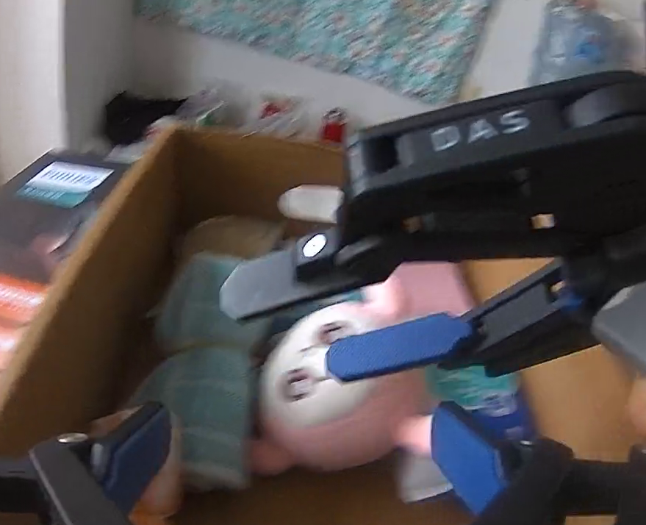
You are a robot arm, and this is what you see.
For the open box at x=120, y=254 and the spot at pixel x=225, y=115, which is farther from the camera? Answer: the spot at pixel x=225, y=115
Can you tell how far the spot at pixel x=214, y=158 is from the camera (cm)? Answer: around 47.6cm
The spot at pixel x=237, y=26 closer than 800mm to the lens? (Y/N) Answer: N
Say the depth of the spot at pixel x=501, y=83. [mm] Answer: around 1991mm
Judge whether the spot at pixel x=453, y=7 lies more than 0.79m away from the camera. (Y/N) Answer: Y
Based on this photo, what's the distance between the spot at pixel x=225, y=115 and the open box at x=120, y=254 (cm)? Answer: around 178.2cm
